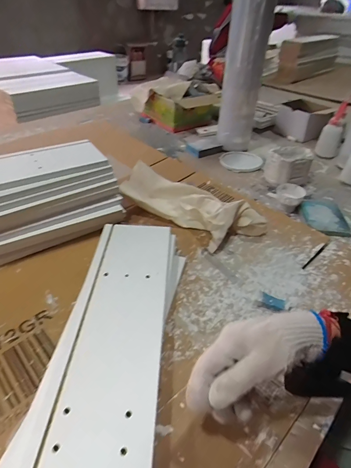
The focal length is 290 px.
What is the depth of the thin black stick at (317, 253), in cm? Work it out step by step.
Opposite edges: (329, 241), (301, 269)
Real size ~ 8.0 cm
Size in pixels = sqrt((329 - 301)**2 + (269 - 241)**2) = 40 px
Depth = focal length * real size / size in pixels = 290 * 8.0 / 40 = 58.0 cm
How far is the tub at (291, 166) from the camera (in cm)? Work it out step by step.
Opposite edges: (263, 167), (310, 166)
Real size ~ 12.8 cm
Size in pixels = sqrt((310 - 263)**2 + (167 - 166)**2) = 47 px
Depth = focal length * real size / size in pixels = 290 * 12.8 / 47 = 79.0 cm
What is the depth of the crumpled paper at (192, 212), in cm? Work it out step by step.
Opposite edges: (139, 161), (256, 236)
Real size ~ 30.5 cm
Size in pixels = sqrt((256 - 139)**2 + (236 - 161)**2) = 139 px
Depth = focal length * real size / size in pixels = 290 * 30.5 / 139 = 63.6 cm
